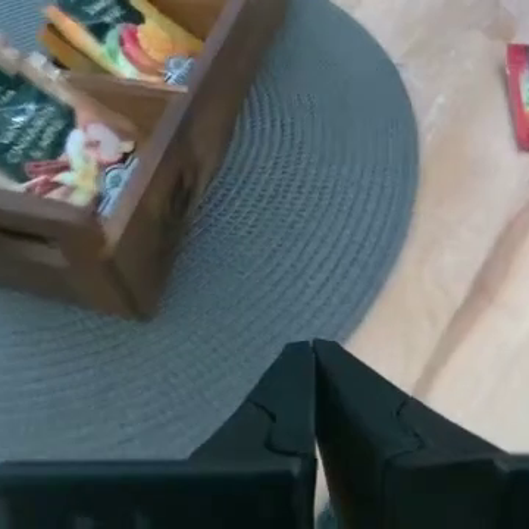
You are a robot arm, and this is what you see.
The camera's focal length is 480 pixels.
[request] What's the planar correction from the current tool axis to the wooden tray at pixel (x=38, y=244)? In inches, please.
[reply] left by 3.5 in, up by 0.3 in
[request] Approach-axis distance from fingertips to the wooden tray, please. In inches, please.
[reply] 2.5 in
